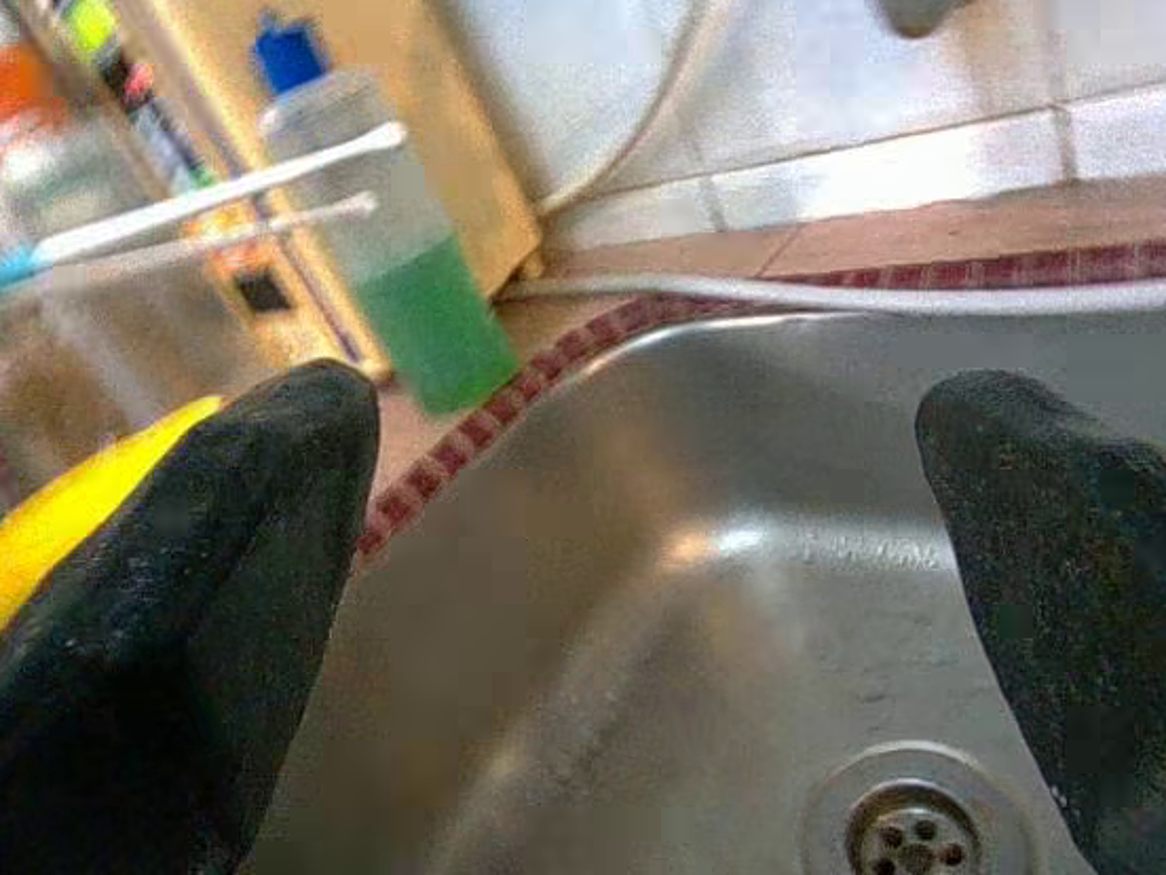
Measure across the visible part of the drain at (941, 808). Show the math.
True size ≈ 7.7 cm
Opposite edges: (810, 808), (1014, 808)
Apparent size = 1014 − 810 = 204 px
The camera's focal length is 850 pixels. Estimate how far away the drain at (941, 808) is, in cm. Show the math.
Distance from the camera = focal length × true size / apparent size = 850 × 7.7 / 204 = 32.1 cm
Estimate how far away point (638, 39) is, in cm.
45.9
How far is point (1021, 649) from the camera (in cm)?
8.1
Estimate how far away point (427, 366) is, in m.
0.426
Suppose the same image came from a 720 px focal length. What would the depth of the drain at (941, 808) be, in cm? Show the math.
Distance from the camera = focal length × true size / apparent size = 720 × 7.7 / 204 = 27.2 cm
